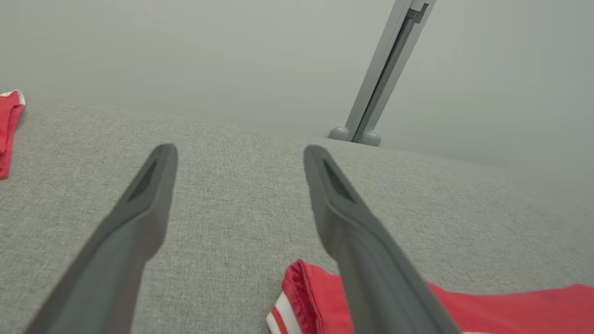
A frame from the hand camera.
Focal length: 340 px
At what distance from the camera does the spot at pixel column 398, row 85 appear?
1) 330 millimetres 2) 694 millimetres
2) 694 millimetres
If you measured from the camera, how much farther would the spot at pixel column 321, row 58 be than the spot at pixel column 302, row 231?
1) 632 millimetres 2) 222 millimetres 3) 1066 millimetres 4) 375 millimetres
4) 375 millimetres
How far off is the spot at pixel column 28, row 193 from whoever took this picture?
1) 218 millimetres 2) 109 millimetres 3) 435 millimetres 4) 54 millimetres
1) 218 millimetres
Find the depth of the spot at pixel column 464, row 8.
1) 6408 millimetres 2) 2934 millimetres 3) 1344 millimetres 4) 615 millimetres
4) 615 millimetres
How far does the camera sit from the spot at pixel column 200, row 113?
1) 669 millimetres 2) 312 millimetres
1) 669 millimetres
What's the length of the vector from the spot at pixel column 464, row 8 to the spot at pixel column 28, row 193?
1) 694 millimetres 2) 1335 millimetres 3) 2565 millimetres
1) 694 millimetres
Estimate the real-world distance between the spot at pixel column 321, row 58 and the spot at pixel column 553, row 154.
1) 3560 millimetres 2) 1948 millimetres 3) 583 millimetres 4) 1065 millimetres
3) 583 millimetres
